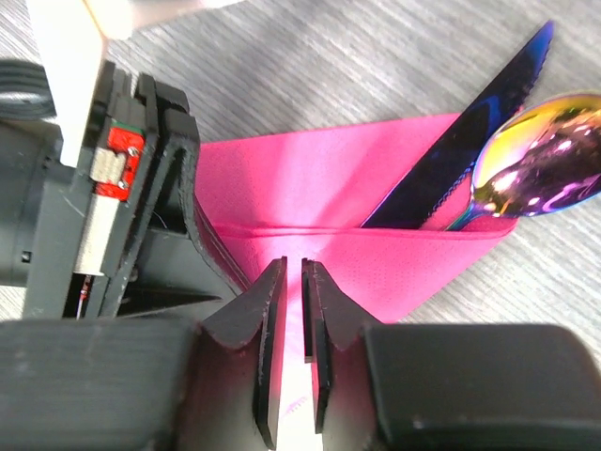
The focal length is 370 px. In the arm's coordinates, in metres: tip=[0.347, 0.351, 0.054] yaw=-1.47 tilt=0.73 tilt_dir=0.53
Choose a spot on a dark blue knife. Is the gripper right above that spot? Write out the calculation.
Dark blue knife: pixel (447, 162)
Spot straight below the gripper: (320, 246)
Offset right in the image ≈ 0.055 m
Offset up in the image ≈ 0.043 m
Image right, in the arm's axes = (cos(yaw), sin(yaw)) = (cos(-1.47), sin(-1.47)) = (0.101, -0.995)
Image up, in the arm's axes = (-sin(yaw), cos(yaw)) = (0.995, 0.101)
Move = offset right × image right + offset up × image up = 0.055 × (0.101, -0.995) + 0.043 × (0.995, 0.101) = (0.048, -0.050) m
Goal = tip + move = (0.347, 0.351) + (0.048, -0.050) = (0.395, 0.301) m
Length of the move = √(0.048² + (-0.050)²) = 0.069 m
Lined up (within 0.02 m)? 0.069 ≥ 0.02, so no
